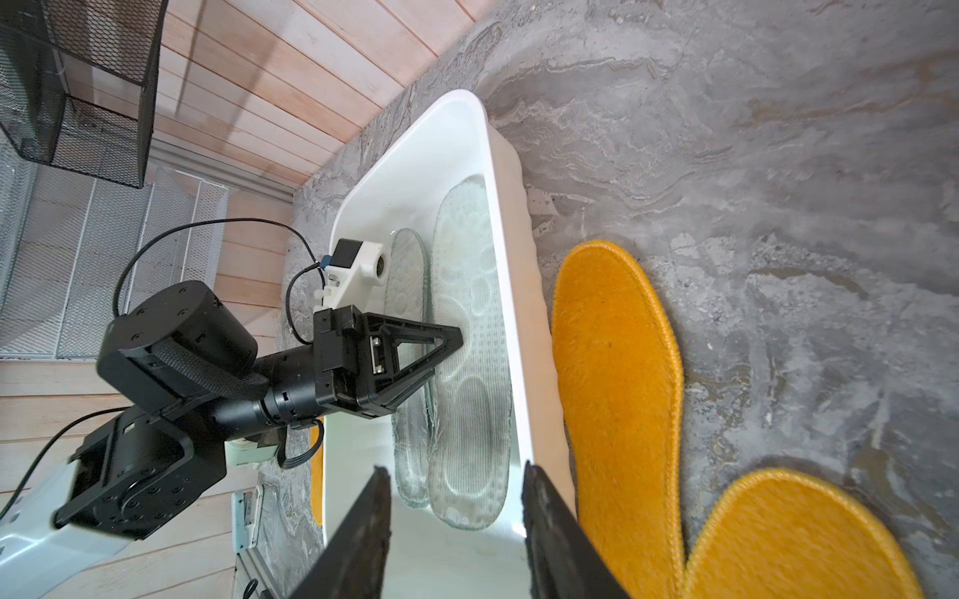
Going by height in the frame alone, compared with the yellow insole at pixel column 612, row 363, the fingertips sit lower.
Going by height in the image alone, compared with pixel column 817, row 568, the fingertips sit higher.
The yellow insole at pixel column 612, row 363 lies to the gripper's right.
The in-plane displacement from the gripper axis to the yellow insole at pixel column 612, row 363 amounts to 9 cm right and 4 cm down.
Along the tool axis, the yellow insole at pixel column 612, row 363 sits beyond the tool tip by 11 cm.
